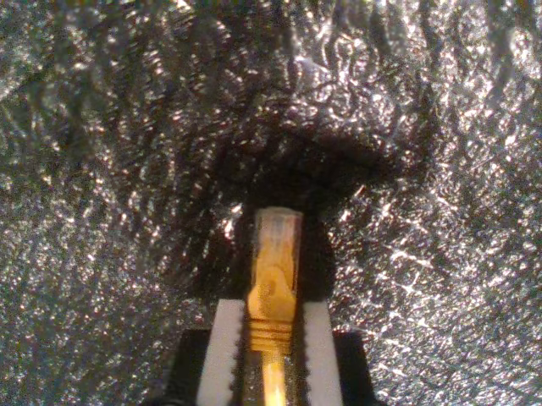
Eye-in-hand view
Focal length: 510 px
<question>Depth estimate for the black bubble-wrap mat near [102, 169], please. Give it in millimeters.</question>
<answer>130 millimeters</answer>
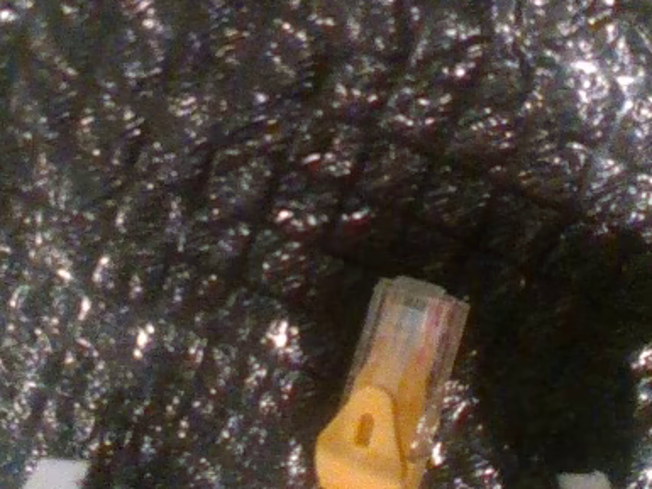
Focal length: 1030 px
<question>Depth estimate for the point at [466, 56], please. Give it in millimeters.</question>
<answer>125 millimeters</answer>
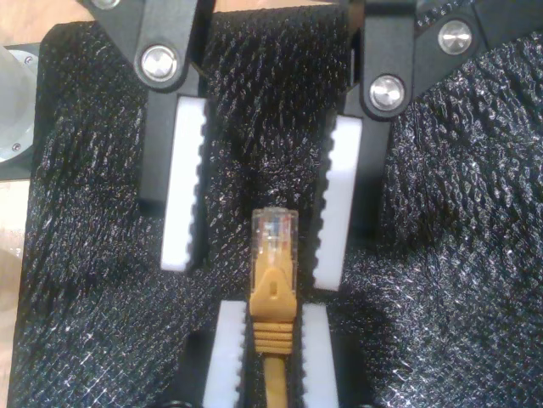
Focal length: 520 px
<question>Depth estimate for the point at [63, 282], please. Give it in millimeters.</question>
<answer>389 millimeters</answer>
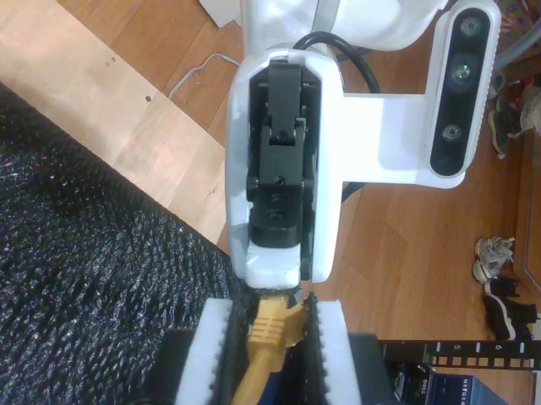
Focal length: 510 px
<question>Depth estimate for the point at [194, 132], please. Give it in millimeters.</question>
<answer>703 millimeters</answer>
